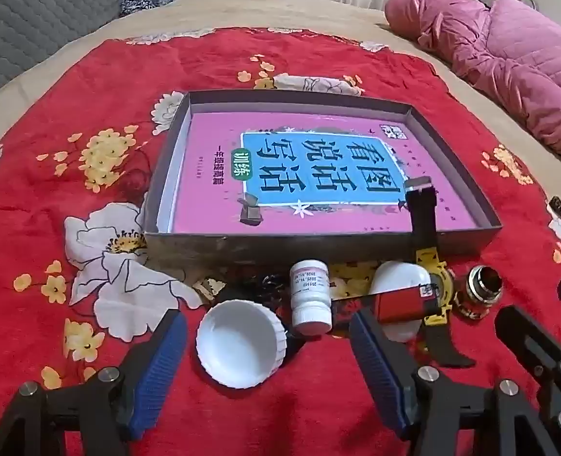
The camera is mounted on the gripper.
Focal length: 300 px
How much extra depth does the spot at (386, 30) have over the spot at (101, 122)? -> The spot at (386, 30) is 628 millimetres farther back.
How much extra depth does the spot at (266, 6) have over the spot at (154, 434)? -> The spot at (266, 6) is 843 millimetres farther back.
How much extra depth does the spot at (208, 115) have over the spot at (87, 200)? -> The spot at (208, 115) is 97 millimetres farther back.
How far is the spot at (399, 242) from where the picture was taken? -> I'd estimate 210 millimetres.
Kindly provide the distance between the spot at (266, 6) and the spot at (154, 434). -> My estimate is 1328 millimetres.
